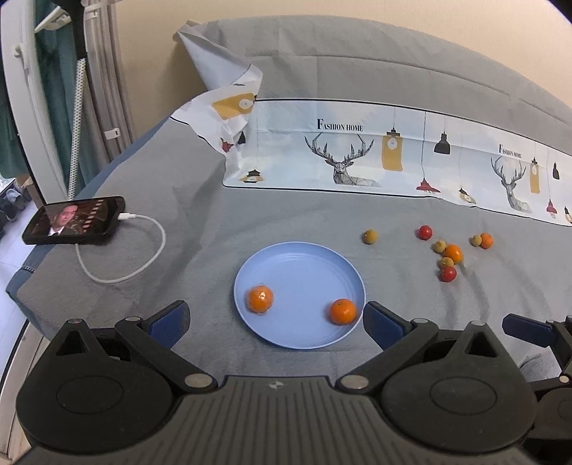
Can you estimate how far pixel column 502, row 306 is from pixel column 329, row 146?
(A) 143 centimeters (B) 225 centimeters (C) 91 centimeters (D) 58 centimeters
D
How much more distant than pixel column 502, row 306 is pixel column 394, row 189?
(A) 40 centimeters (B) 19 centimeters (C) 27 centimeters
C
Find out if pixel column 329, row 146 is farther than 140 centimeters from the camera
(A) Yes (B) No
B
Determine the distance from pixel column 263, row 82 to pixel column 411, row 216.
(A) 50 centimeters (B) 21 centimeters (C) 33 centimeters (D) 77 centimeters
A
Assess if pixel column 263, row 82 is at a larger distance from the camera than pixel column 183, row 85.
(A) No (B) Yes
A
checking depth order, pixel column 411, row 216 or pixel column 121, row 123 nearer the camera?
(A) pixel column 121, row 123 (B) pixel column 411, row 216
B
